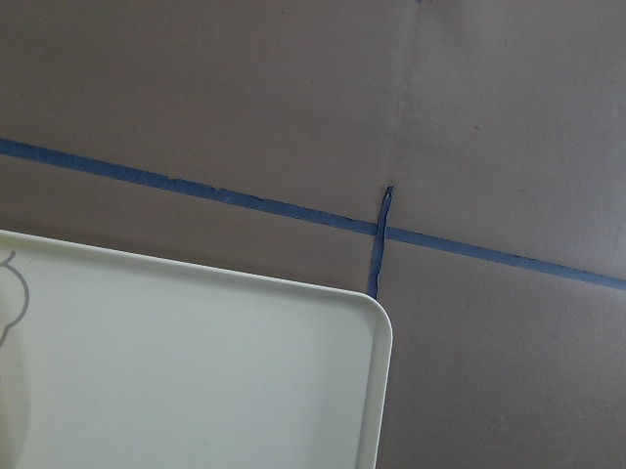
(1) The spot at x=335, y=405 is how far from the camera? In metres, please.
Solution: 0.341 metres.
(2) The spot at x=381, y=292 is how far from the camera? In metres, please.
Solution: 0.364 metres.
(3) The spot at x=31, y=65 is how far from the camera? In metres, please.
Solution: 0.296 metres.
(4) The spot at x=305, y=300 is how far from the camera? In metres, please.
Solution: 0.340 metres.
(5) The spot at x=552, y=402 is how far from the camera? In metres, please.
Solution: 0.409 metres.
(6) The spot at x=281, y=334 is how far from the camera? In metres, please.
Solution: 0.333 metres.
